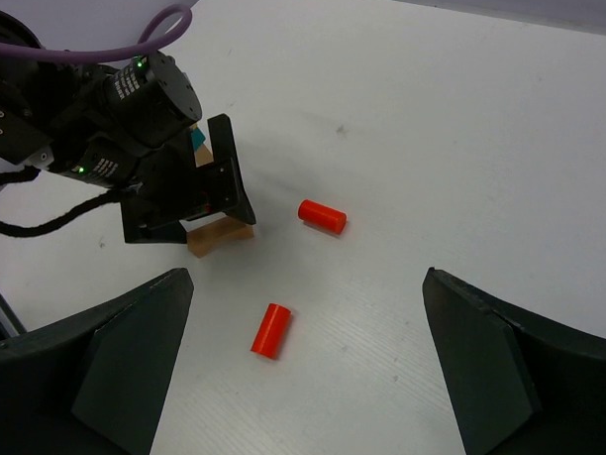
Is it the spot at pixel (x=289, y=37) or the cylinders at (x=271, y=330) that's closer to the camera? The cylinders at (x=271, y=330).
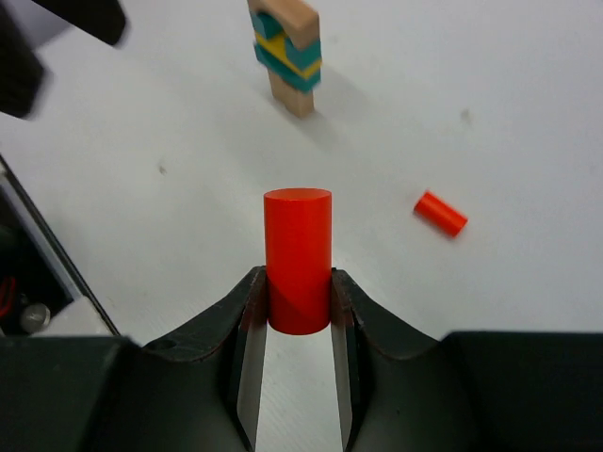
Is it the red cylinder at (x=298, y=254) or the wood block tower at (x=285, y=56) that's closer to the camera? The red cylinder.
